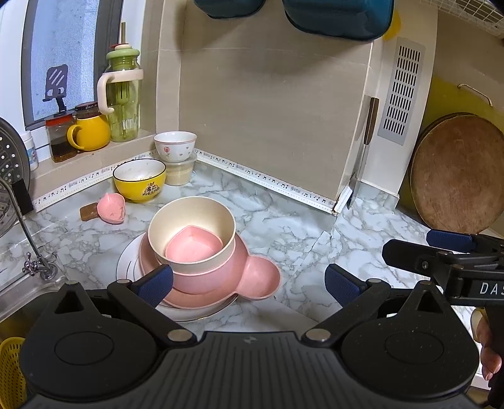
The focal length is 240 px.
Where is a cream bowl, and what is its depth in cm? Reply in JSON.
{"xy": [207, 213], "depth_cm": 33.5}
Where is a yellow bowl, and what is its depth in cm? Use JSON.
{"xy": [147, 181], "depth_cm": 47.5}
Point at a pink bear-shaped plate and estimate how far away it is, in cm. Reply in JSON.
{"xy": [254, 278], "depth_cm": 32.9}
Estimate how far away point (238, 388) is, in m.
0.04
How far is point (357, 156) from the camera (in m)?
0.55
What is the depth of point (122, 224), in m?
0.46
